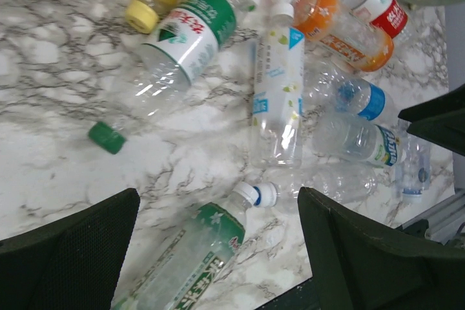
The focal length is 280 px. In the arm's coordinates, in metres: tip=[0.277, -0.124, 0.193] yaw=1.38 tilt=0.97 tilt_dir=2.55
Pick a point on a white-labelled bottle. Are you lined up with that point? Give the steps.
White-labelled bottle: pixel (275, 145)
Where the gripper would land, going straight down: (138, 174)
Gap right in the picture ≈ 0.146 m
Gap up in the picture ≈ 0.032 m
Picture right, in the arm's axes = (cos(yaw), sin(yaw)) = (cos(1.38), sin(1.38)) = (0.190, 0.982)
Picture up, in the arm's axes = (-sin(yaw), cos(yaw)) = (-0.982, 0.190)
Move = gap right × picture right + gap up × picture up = 0.146 × (0.190, 0.982) + 0.032 × (-0.982, 0.190) = (-0.004, 0.149) m
Goal = tip + move = (0.277, -0.124) + (-0.004, 0.149) = (0.273, 0.025) m
Length of the move = √((-0.004)² + 0.149²) = 0.149 m
Lined up (within 0.02 m)? 0.149 ≥ 0.02, so no
